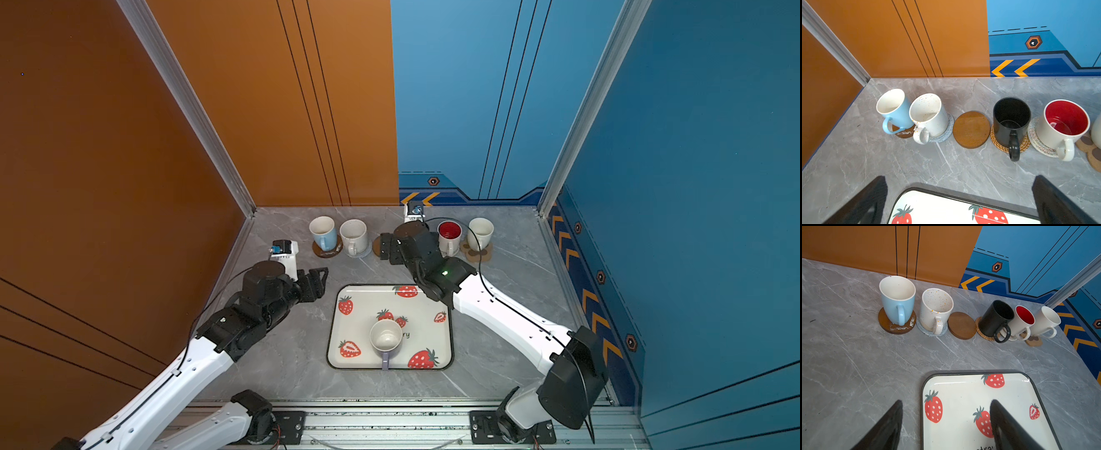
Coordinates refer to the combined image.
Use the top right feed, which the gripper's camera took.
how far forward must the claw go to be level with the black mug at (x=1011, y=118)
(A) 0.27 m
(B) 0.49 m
A
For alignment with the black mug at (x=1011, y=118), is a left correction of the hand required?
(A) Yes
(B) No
B
